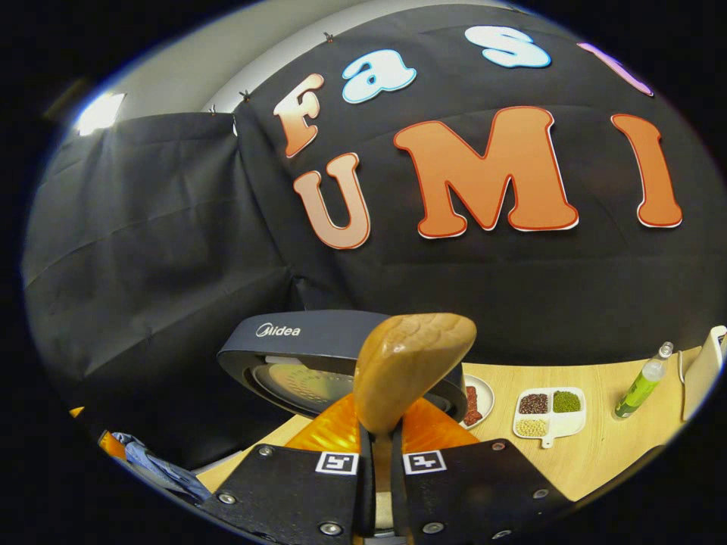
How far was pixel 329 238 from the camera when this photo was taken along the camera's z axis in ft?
2.43

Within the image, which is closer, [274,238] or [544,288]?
[544,288]

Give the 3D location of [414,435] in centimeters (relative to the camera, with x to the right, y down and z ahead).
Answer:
(2.1, 8.0, 8.0)

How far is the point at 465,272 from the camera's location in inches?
20.74

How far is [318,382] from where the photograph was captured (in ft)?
0.66

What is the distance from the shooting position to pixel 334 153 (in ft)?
1.96

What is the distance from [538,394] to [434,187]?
22.22 inches

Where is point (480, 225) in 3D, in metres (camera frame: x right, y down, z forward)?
(0.246, -0.115, 0.461)

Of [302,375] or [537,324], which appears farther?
[537,324]

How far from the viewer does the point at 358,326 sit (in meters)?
0.12

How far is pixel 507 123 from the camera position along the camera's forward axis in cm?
32.9

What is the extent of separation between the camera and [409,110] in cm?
42.8

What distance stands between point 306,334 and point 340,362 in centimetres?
2.6

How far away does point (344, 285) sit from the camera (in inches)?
30.70

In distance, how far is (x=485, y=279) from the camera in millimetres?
502

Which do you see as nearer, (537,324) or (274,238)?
(537,324)

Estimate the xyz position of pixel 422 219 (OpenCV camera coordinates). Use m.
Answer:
(0.136, -0.140, 0.534)

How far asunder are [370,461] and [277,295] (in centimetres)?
96.4

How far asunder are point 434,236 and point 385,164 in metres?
0.23

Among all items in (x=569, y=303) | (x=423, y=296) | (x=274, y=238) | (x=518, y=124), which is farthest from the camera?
(x=274, y=238)

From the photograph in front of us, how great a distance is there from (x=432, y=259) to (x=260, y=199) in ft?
2.44

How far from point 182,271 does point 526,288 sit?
1073 mm

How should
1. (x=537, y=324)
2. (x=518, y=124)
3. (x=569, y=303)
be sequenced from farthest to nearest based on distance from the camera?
(x=537, y=324), (x=569, y=303), (x=518, y=124)
